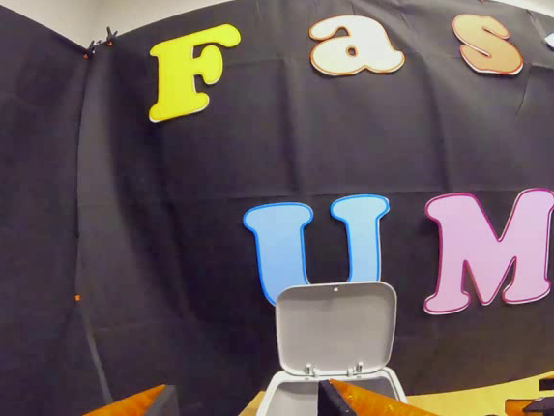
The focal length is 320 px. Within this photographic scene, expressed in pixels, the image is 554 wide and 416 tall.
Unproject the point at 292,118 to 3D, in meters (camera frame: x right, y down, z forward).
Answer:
(0.040, -0.242, 0.711)

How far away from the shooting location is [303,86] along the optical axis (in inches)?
27.95

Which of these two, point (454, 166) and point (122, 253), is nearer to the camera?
point (454, 166)

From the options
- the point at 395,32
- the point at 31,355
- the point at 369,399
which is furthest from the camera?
the point at 395,32

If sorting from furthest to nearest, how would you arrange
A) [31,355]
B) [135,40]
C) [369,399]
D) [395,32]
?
1. [135,40]
2. [395,32]
3. [31,355]
4. [369,399]

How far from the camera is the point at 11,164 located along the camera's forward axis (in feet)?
1.706

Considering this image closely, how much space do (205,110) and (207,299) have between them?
559mm

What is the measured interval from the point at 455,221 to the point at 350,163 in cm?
28.4

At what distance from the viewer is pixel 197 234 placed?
29.43 inches

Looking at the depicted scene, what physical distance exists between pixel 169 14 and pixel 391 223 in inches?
39.99

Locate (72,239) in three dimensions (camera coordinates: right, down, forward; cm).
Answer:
(-54.5, 8.8, 69.7)

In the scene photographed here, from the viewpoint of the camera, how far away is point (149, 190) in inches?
30.30

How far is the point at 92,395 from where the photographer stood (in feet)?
1.918

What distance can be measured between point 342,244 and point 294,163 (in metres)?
0.233

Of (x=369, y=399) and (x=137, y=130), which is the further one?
(x=137, y=130)

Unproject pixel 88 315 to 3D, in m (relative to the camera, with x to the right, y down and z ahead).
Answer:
(-0.513, 0.331, 0.686)

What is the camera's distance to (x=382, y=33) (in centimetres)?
67.6

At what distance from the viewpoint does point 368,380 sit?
17.69 inches

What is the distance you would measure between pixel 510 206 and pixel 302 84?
0.603 meters

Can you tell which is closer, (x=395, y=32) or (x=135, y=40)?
(x=395, y=32)

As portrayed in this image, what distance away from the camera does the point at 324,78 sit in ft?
2.300

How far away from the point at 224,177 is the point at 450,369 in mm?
826

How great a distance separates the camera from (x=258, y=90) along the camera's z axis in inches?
28.76
